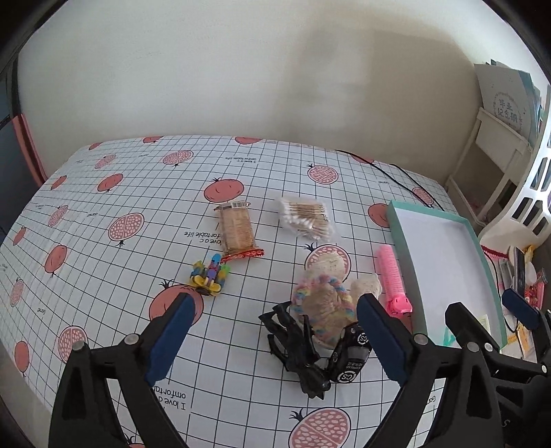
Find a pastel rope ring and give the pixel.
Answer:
(320, 296)

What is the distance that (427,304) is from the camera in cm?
23.9

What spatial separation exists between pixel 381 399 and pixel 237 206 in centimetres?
31.7

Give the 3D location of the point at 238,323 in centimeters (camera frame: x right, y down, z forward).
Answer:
(-4.0, 9.6, 22.0)

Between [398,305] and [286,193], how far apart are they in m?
0.253

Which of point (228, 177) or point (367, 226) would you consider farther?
point (228, 177)

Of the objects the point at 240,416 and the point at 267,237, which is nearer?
the point at 240,416

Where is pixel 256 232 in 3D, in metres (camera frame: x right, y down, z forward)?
(-0.027, -0.007, 0.305)

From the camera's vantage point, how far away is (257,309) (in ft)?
0.765

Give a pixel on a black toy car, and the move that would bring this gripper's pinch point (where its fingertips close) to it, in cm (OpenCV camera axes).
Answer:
[348, 358], offset (6.5, 7.2, 2.5)

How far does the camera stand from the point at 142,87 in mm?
441

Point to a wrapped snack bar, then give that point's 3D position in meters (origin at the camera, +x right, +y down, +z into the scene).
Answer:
(238, 229), at (-0.048, -0.010, 0.273)

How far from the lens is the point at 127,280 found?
23.5 cm

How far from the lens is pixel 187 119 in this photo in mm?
530

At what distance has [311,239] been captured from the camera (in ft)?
0.997

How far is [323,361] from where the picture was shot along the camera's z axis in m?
0.197

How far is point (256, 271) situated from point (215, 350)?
0.111 m

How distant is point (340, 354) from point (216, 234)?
22.6 cm

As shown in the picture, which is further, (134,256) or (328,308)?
(134,256)

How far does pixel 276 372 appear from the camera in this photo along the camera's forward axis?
0.188 meters

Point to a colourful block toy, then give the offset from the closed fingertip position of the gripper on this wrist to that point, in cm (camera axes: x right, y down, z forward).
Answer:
(208, 274), offset (-7.0, 0.5, 8.5)
